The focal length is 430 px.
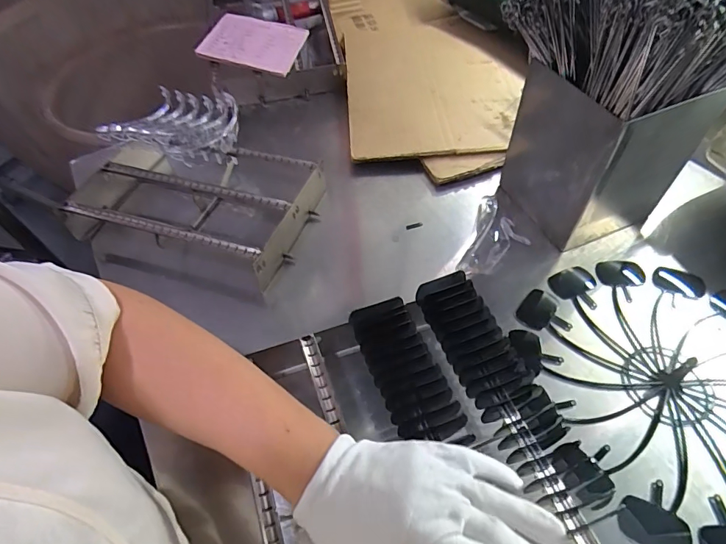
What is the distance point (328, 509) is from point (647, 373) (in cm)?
39.3

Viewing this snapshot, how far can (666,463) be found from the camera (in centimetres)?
41.4

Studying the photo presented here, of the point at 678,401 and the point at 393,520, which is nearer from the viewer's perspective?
the point at 393,520

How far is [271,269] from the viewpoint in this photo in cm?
56.3

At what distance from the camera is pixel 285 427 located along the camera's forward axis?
0.988ft

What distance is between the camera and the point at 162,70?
4.017 feet

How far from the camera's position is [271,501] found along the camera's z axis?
36.2 cm

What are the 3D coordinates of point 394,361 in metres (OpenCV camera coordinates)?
(0.029, 0.083, 0.399)

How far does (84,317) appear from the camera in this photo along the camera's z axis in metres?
0.30

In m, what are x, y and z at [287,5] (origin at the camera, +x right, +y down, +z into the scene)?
(-0.166, -0.585, 0.941)

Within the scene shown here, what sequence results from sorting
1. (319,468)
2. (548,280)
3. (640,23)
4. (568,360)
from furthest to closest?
(548,280), (568,360), (640,23), (319,468)

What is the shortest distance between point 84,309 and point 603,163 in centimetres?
51.3

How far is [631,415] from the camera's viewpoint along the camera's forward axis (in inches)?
17.51

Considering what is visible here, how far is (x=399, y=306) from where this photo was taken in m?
0.42

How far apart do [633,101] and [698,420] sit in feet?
1.08

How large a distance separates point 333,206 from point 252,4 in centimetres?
58.1

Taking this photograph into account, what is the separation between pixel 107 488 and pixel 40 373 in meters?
0.09

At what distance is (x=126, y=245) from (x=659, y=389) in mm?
710

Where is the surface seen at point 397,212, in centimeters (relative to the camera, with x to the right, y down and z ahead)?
(5.2, -8.9, 64.6)

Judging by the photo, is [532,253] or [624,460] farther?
[532,253]

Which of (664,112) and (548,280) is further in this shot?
(548,280)

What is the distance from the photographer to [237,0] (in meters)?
0.91

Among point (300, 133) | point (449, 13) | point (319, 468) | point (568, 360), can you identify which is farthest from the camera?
point (449, 13)
